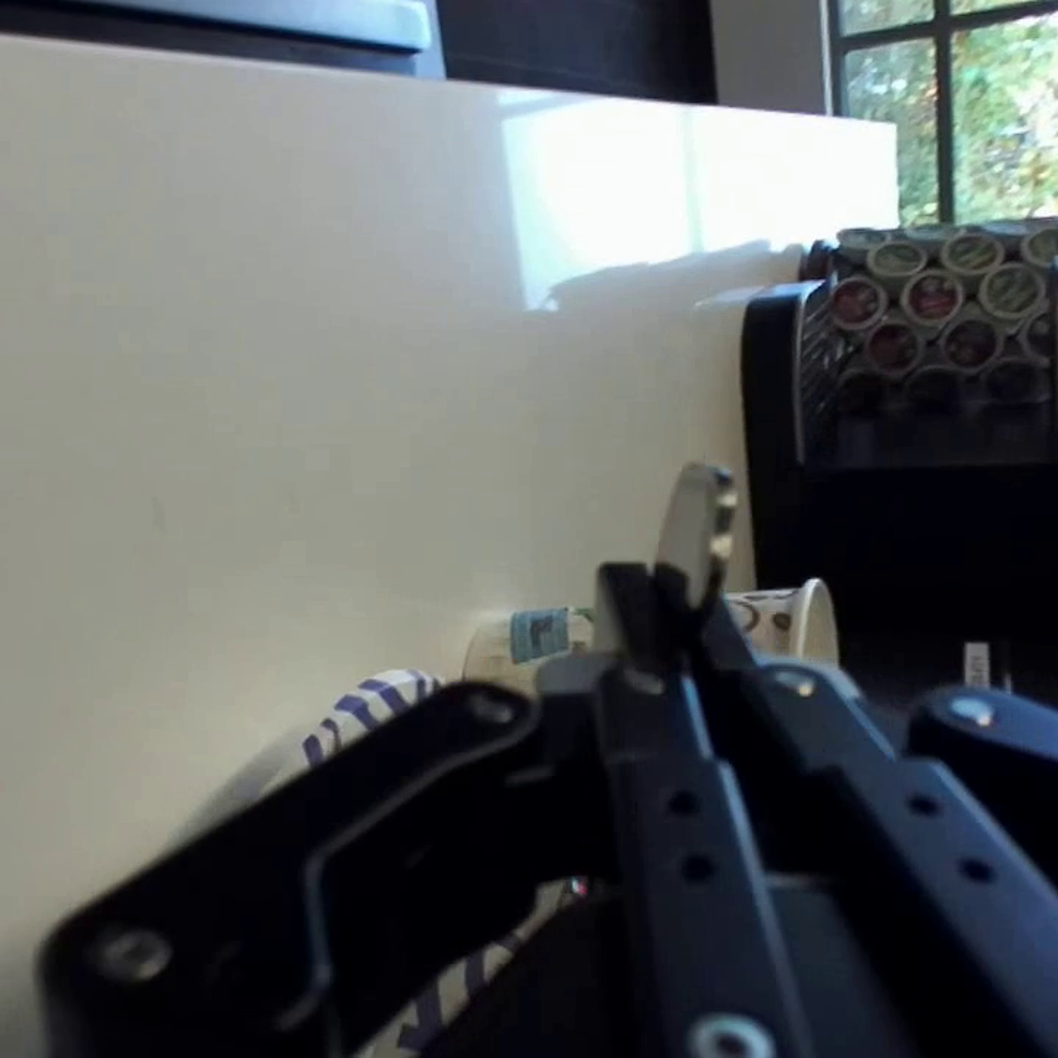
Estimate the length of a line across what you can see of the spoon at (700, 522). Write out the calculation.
Actual span ≈ 2.2 cm
Opposite edges: (680, 616), (713, 464)
Span in pixels = sqrt((713 - 680)^2 + (616 - 464)^2) = 156 px
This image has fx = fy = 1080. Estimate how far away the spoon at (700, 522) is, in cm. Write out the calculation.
Distance = focal length * actual span / span in pixels = 1080 * 2.2 / 156 = 15.2 cm
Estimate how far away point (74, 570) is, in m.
0.217
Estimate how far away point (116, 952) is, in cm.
8.5
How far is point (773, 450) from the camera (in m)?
0.770
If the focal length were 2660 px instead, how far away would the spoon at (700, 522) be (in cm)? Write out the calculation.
Distance = focal length * actual span / span in pixels = 2660 * 2.2 / 156 = 37.5 cm
